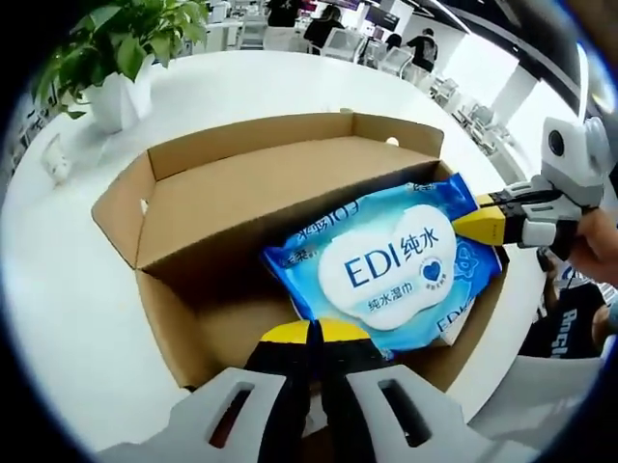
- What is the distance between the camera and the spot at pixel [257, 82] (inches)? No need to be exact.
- 15 inches
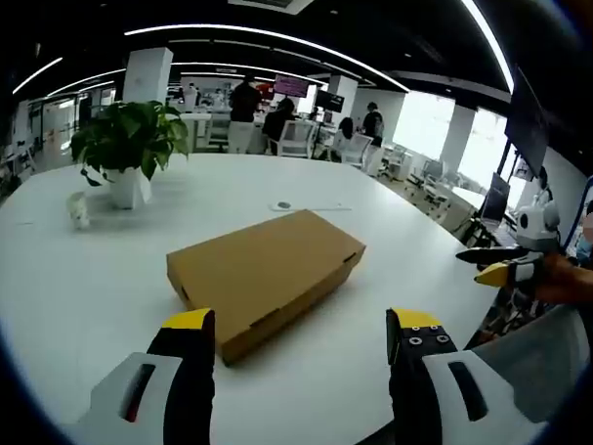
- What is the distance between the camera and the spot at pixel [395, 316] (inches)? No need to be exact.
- 4 inches
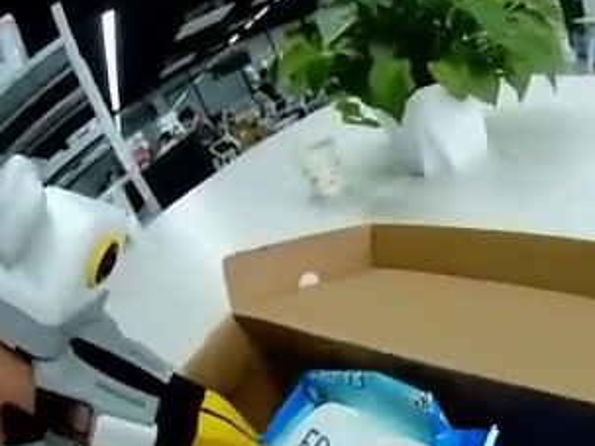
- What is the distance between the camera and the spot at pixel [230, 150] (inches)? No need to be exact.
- 211 inches
